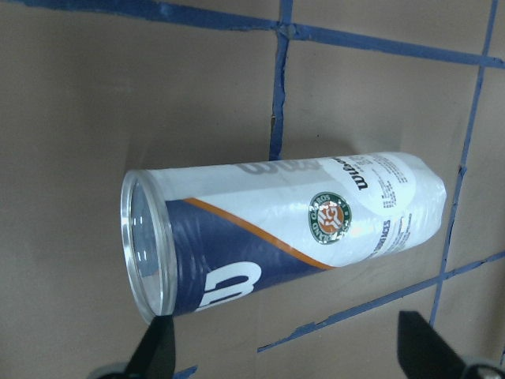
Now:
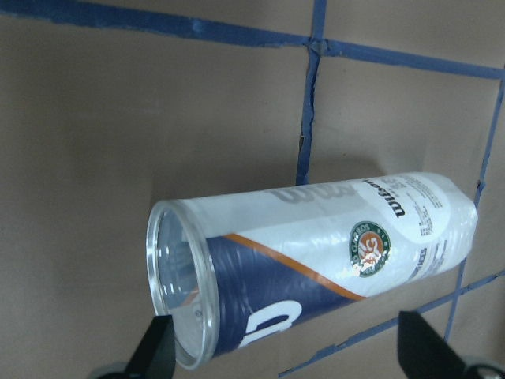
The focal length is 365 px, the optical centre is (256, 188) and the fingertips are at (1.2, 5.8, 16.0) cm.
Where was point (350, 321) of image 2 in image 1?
[330, 300]
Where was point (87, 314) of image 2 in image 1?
[64, 281]
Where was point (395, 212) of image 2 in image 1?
[358, 185]
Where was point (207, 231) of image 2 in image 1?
[167, 195]
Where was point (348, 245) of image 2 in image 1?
[307, 213]
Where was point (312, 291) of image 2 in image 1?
[270, 254]
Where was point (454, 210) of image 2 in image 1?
[419, 186]
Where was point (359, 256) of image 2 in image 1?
[318, 223]
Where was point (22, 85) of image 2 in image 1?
out of view
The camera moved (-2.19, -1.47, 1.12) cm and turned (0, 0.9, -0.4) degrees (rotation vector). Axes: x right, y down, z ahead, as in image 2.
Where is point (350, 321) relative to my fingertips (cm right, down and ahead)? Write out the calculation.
In image 1: (330, 300)
Lens distortion: small
With the camera's turn undone = (330, 300) rotated by (0, -0.9, 0.4) degrees = (323, 300)
Shift in x = 323 - 350 = -27 px
Pixels from centre = 323 - 256 = 67 px
Depth = (focal length · move right - pixels from centre · move ahead) / shift = (365 · (-2.19) - 67 · 1.12) / (-27) = (-799.35 - 75.04) / (-27) = -874.39 / (-27) = 32.4 cm
Right of the camera = (x - centre x) · depth / focal length = (350 - 256) · 32.4 / 365 = 8.3 cm
Down from the camera = (y - centre y) · depth / focal length = (321 - 188) · 32.4 / 365 = 11.8 cm
Offset = (right, down, depth) - fingertips = (8.3, 11.8, 32.4) - (1.2, 5.8, 16.0) = (7.1, 6.0, 16.4) cm
Between the fingers? no
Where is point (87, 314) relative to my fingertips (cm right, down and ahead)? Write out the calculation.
In image 1: (64, 281)
Lens distortion: small
With the camera's turn undone = (64, 281) rotated by (0, -0.9, 0.4) degrees = (56, 280)
Shift in y = 280 - 314 = -34 px
Pixels from centre = 280 - 188 = 92 px
Depth = (focal length · move down - pixels from centre · move ahead) / shift = (365 · (-1.47) - 92 · 1.12) / (-34) = (-536.55 - 103.04) / (-34) = -639.59 / (-34) = 18.8 cm
Right of the camera = (x - centre x) · depth / focal length = (87 - 256) · 18.8 / 365 = -8.7 cm
Down from the camera = (y - centre y) · depth / focal length = (314 - 188) · 18.8 / 365 = 6.5 cm
Offset = (right, down, depth) - fingertips = (-8.7, 6.5, 18.8) - (1.2, 5.8, 16.0) = (-9.9, 0.7, 2.8) cm
Between the fingers? no
